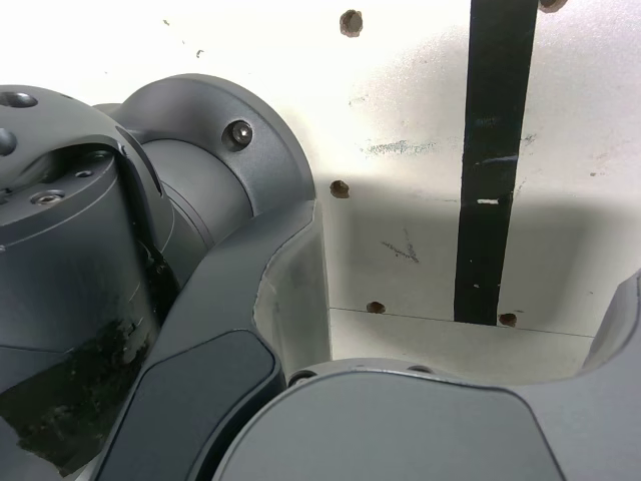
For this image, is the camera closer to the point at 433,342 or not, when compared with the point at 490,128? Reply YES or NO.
NO
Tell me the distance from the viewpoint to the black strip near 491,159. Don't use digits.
one hundred fifty-one millimetres
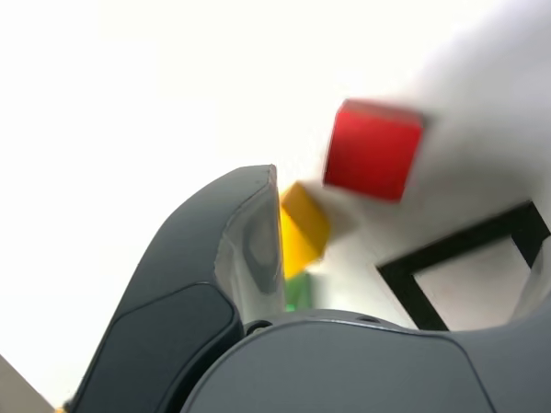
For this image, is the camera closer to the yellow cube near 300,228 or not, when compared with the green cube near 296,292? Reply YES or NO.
YES
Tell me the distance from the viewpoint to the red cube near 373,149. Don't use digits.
one hundred sixty-nine millimetres
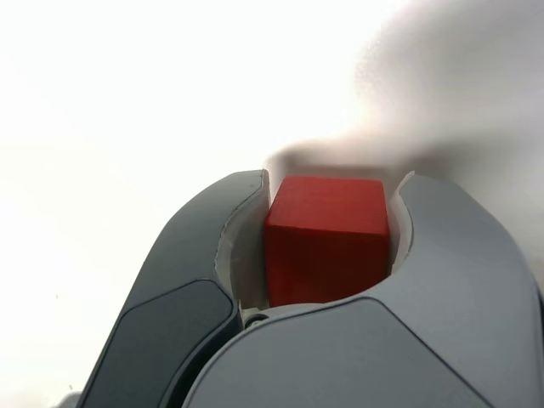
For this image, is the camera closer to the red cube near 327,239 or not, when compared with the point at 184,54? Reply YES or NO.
YES
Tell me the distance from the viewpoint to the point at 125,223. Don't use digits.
two hundred seven millimetres
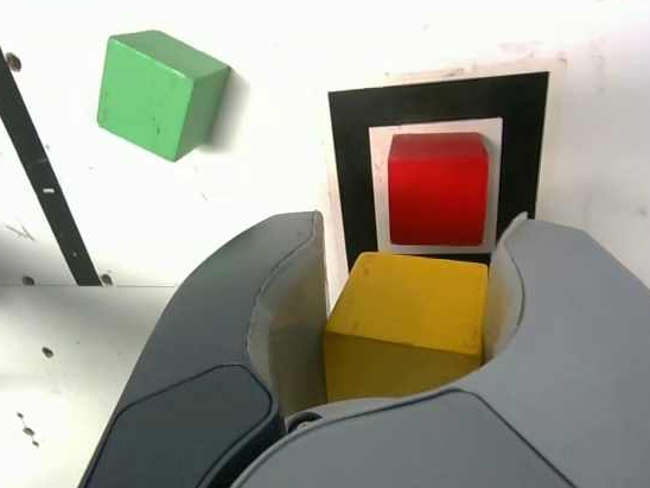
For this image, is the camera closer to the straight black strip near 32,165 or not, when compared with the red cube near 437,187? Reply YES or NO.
NO
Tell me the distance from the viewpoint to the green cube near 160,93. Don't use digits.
one hundred ninety-seven millimetres
